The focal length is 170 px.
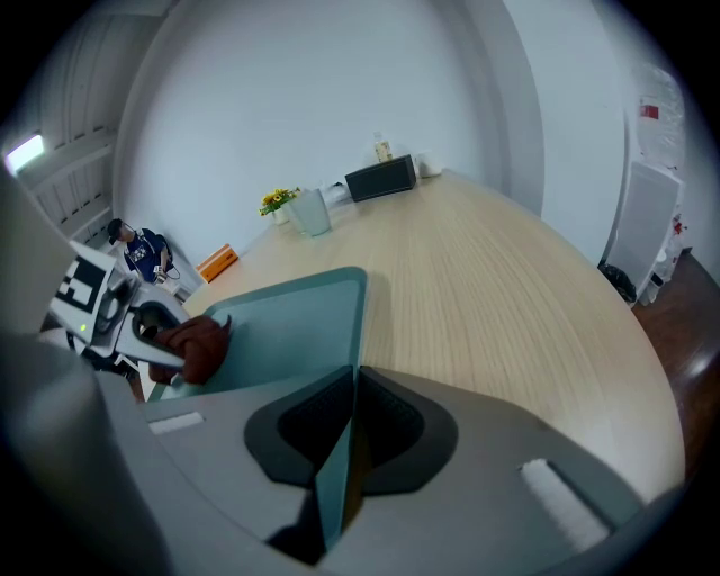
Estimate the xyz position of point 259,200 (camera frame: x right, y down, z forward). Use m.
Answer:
(-0.620, -0.522, 0.898)

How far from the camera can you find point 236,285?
0.353m

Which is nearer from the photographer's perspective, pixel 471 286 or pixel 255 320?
pixel 471 286

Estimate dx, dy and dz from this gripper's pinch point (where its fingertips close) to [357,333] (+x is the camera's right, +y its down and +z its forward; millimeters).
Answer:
(5, -12, 33)

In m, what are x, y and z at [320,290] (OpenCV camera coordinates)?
(-0.049, 0.007, 0.206)

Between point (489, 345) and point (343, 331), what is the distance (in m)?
0.114

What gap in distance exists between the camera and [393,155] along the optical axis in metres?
0.646

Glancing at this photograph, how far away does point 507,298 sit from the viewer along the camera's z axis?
11.0 centimetres

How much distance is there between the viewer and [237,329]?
19.2 cm

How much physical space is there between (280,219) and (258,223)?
365 millimetres

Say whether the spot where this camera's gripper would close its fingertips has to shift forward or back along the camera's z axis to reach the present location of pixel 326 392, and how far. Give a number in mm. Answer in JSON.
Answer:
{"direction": "back", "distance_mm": 28}

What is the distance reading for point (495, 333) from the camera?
9.7 cm

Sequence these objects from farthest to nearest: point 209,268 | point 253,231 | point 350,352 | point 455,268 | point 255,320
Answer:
1. point 253,231
2. point 209,268
3. point 255,320
4. point 455,268
5. point 350,352

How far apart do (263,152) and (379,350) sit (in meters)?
1.096

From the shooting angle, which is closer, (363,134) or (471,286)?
(471,286)

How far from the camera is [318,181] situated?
2.570 feet

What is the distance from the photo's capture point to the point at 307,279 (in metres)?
0.213

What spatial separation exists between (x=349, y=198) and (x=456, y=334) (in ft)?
2.151

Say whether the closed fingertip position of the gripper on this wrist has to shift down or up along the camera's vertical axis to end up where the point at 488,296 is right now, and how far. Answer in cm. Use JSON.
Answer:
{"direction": "up", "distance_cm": 4.4}

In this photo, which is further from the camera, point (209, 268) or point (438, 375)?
point (209, 268)

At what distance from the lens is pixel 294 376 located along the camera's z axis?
0.428 ft

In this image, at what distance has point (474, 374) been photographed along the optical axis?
8.5cm

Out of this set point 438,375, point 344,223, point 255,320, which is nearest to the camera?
point 438,375

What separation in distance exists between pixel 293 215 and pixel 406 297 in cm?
41.2

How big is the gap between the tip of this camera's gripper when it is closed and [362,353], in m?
0.020

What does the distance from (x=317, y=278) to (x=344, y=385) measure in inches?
5.59

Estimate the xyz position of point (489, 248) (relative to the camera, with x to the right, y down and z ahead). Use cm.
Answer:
(14.5, -4.1, 16.0)
